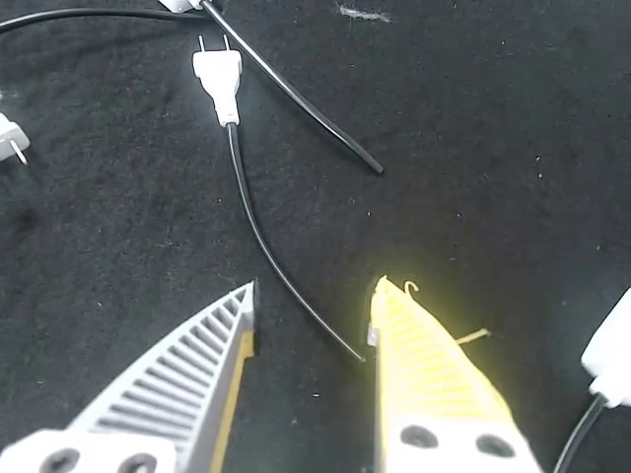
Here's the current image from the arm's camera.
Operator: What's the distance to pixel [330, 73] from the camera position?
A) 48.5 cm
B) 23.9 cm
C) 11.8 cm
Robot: B
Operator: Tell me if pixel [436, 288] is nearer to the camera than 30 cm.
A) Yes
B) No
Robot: A
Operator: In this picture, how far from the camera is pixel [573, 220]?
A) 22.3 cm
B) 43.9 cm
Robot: A
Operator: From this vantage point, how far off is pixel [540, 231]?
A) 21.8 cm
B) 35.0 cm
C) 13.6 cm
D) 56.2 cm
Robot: A
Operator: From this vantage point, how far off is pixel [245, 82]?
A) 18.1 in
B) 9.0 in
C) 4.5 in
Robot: B
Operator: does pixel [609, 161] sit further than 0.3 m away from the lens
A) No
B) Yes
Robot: A
